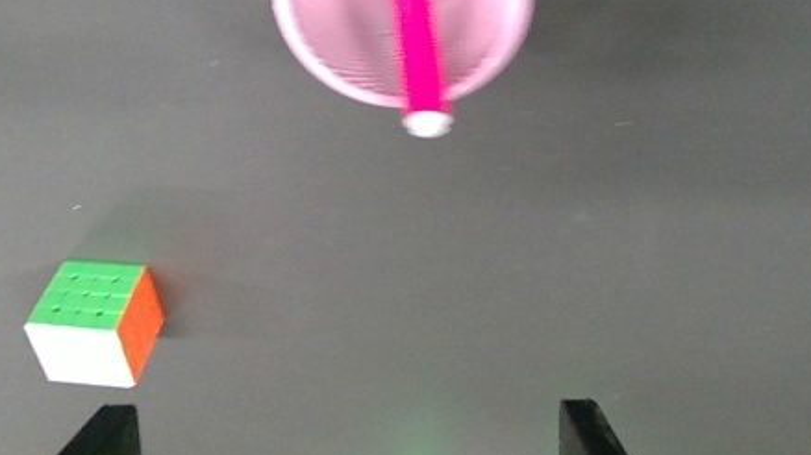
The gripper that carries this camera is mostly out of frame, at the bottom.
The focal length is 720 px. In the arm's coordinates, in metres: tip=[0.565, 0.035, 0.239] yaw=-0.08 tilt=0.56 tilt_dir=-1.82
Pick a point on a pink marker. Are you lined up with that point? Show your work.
Pink marker: at (426, 115)
Spot straight below the gripper: (409, 115)
Error right in the picture ≈ 0.008 m
Error up in the picture ≈ 0.012 m
Picture right, in the arm's axes = (cos(yaw), sin(yaw)) = (cos(-0.08), sin(-0.08)) = (0.997, -0.080)
Picture up, in the arm's axes = (-sin(yaw), cos(yaw)) = (0.080, 0.997)
Move = error right * picture right + error up * picture up = 0.008 * (0.997, -0.080) + 0.012 * (0.080, 0.997) = (0.009, 0.011) m
New position = tip + move = (0.565, 0.035) + (0.009, 0.011) = (0.574, 0.046) m
Distance to move = sqrt(0.009^2 + 0.011^2) = 0.014 m
Lined up (within 0.02 m)? 0.014 < 0.02, so yes
